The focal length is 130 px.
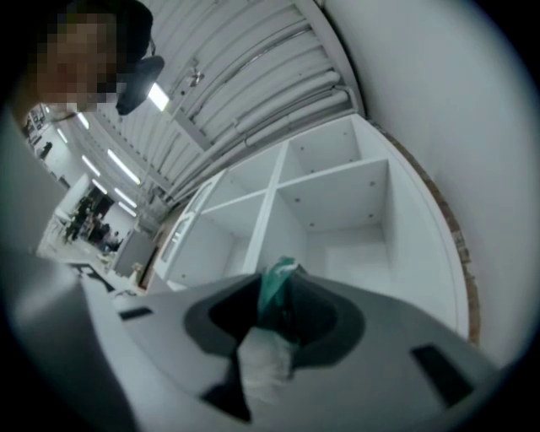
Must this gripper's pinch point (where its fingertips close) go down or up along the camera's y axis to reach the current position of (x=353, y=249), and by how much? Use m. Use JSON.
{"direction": "down", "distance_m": 0.053}

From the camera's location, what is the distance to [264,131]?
1.00 meters

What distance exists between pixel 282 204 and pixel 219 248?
427mm

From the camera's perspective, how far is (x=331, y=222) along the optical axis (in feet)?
1.23

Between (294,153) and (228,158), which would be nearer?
(294,153)

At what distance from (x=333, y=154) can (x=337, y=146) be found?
0.133 ft

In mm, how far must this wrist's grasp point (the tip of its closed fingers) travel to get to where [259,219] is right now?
178

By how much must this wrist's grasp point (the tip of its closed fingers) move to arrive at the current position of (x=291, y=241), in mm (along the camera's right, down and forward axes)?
(58, 21, 228)

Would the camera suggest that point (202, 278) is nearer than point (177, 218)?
Yes

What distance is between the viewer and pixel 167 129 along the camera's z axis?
4.687 feet

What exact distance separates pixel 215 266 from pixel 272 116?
4.790 feet

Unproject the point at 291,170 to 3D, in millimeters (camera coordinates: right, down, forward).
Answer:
(65, -150, 425)

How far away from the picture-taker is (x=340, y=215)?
0.34 m

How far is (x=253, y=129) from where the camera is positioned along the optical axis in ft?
4.01

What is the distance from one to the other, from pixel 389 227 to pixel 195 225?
0.67 metres

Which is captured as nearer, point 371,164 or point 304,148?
point 371,164

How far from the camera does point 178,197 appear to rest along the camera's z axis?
7.156ft

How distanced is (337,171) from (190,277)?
24.29 inches

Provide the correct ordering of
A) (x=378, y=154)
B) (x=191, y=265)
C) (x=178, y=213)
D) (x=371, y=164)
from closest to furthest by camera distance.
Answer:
(x=371, y=164) → (x=378, y=154) → (x=191, y=265) → (x=178, y=213)

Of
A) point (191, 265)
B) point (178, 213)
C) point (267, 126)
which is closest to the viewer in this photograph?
point (191, 265)

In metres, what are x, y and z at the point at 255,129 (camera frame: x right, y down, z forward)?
(-0.189, -0.917, 1.227)

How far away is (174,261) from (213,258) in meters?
0.17

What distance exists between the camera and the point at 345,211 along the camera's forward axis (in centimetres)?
32.3

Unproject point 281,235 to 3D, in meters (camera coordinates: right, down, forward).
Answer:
(0.021, 0.051, 0.297)

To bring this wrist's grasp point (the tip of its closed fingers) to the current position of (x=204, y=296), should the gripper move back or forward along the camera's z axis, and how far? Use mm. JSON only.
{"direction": "back", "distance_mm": 44}

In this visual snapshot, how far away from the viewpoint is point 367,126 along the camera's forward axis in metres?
0.27

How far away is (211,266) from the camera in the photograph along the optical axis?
52.7cm
